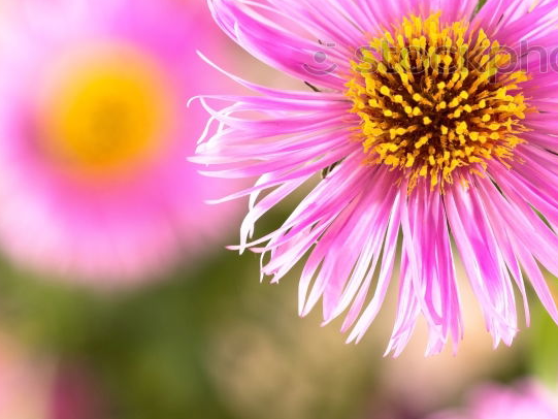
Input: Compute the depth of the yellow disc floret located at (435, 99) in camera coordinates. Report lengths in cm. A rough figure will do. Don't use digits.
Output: Thirteen centimetres.
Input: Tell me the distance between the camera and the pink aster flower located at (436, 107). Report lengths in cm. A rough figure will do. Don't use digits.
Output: Thirteen centimetres.
